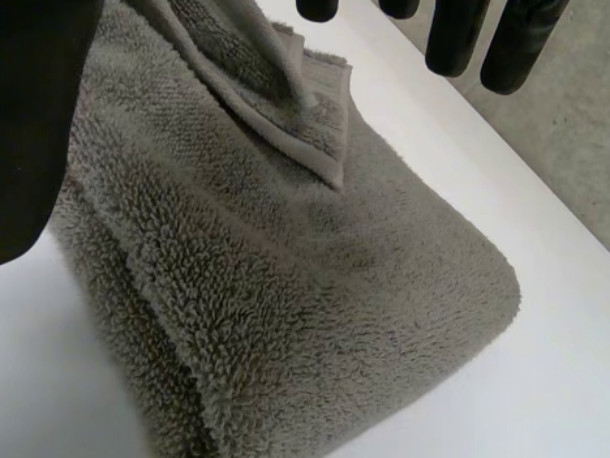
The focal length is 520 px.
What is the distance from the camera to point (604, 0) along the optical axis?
1.804ft

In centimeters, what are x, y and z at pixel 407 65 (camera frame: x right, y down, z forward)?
(12.9, -20.6, 64.0)

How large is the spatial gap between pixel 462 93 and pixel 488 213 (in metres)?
0.225

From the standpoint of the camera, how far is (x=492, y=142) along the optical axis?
61.7 cm

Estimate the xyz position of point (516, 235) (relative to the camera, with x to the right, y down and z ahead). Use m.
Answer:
(0.207, 0.006, 0.506)

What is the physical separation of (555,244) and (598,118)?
163 millimetres

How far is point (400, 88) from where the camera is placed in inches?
23.26

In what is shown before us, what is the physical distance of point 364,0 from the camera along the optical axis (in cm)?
70.7

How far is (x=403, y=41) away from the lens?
685 millimetres

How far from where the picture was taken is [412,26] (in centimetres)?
68.9

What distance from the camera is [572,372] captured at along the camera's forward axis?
1.328ft

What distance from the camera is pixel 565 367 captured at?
15.97 inches

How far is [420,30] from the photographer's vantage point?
26.94 inches

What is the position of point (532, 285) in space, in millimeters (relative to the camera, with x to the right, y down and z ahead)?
(203, 50, 462)
